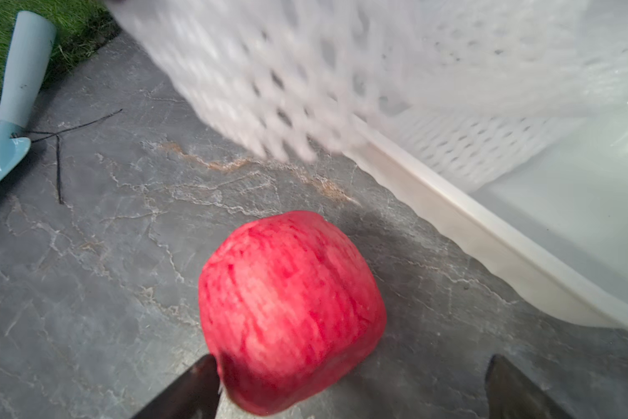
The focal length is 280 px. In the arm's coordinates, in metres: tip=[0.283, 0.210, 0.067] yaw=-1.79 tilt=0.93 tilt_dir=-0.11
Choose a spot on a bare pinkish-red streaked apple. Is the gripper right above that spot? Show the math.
Bare pinkish-red streaked apple: pixel (293, 311)
Where the gripper would land: (367, 368)
Offset right in the image ≈ -0.015 m
Offset up in the image ≈ 0.017 m
Image right, in the arm's axes = (cos(yaw), sin(yaw)) = (cos(-1.79), sin(-1.79)) = (-0.217, -0.976)
Image up, in the arm's axes = (-sin(yaw), cos(yaw)) = (0.976, -0.217)
Move = offset right · image right + offset up · image up = -0.015 · (-0.217, -0.976) + 0.017 · (0.976, -0.217) = (0.020, 0.011) m
Target = tip + move = (0.283, 0.210) + (0.020, 0.011) = (0.303, 0.221) m
Length of the move = √(0.020² + 0.011²) = 0.023 m
Lined up (within 0.02 m)? 0.023 ≥ 0.02, so no
